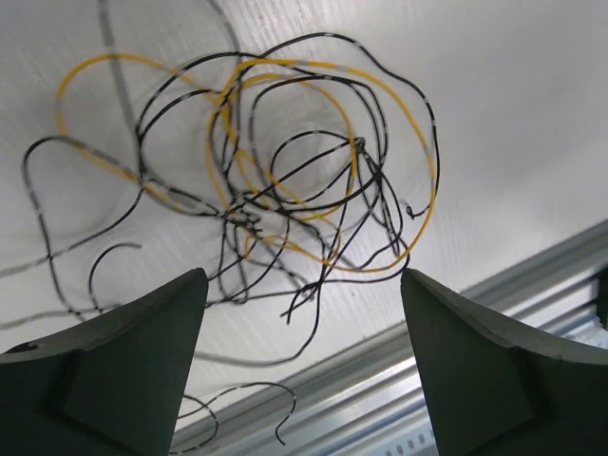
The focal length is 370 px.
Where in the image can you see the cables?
(286, 180)

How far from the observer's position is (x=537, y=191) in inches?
9.08

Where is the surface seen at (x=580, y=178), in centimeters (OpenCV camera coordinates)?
(19.0, -3.7, 23.4)

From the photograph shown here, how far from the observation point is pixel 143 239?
0.607 ft

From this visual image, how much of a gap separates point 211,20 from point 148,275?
125 mm

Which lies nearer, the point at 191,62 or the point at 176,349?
the point at 176,349

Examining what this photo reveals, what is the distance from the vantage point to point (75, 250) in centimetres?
18.0

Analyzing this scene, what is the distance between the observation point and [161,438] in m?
0.11

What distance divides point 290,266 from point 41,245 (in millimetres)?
123

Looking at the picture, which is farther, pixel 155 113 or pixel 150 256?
pixel 150 256

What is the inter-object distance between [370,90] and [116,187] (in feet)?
0.42

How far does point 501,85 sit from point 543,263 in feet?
0.48

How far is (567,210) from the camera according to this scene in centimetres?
24.5

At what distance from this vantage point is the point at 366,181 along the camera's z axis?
198 mm

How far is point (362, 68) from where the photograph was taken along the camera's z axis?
0.556 ft

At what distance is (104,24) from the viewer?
140 millimetres

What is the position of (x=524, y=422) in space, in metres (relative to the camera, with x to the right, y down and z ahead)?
(0.042, 0.033, 0.064)

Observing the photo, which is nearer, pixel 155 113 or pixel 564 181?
pixel 155 113
